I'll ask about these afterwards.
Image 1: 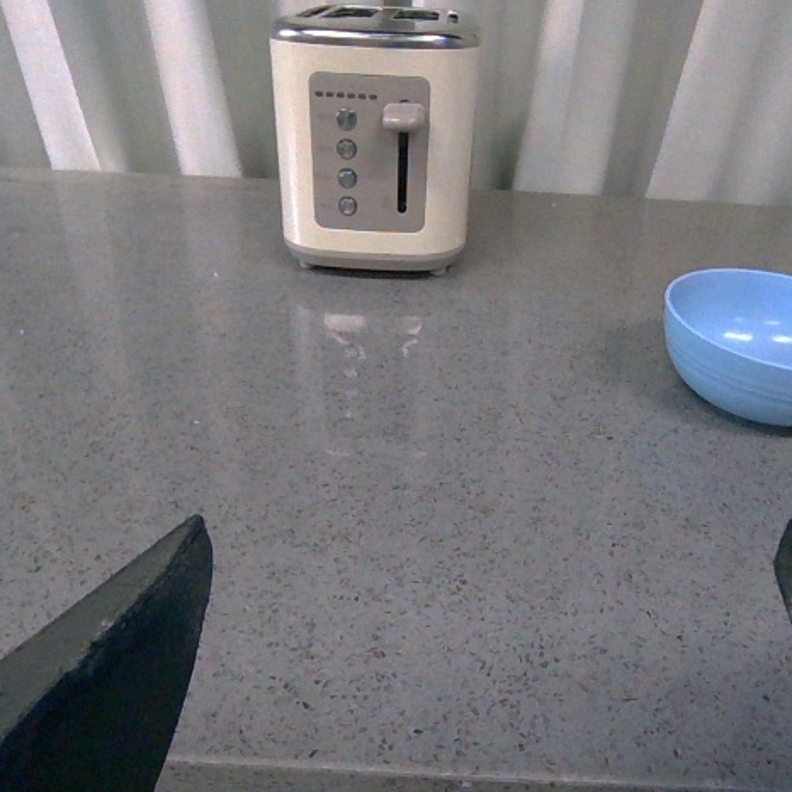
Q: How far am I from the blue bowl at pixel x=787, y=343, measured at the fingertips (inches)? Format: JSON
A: {"value_in": 15.8}
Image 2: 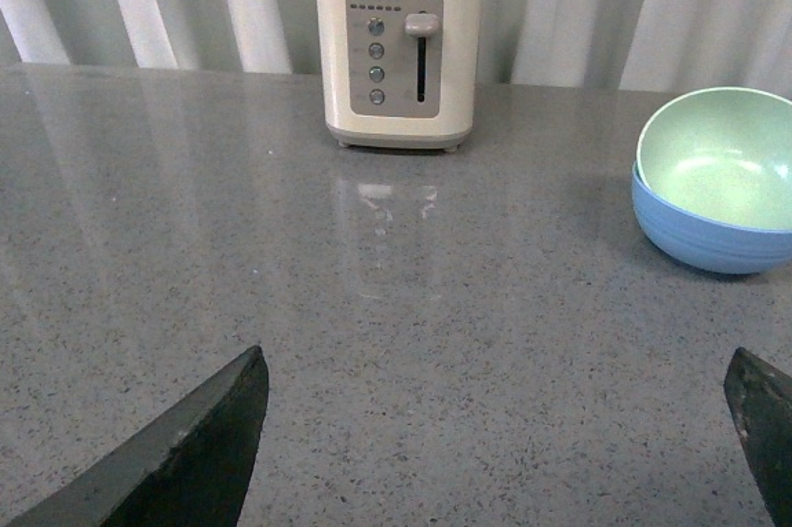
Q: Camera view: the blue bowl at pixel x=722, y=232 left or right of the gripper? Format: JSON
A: {"value": "right"}
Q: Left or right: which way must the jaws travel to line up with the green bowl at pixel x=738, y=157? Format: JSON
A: {"value": "right"}
